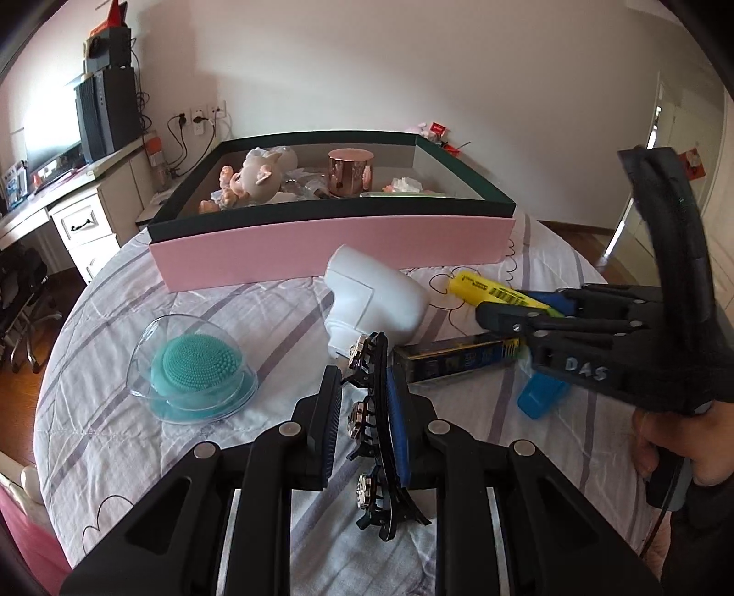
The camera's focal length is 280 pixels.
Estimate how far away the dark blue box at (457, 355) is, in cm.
14.8
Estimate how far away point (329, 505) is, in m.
0.097
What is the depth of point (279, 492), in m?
0.052
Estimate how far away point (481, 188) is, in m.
0.230
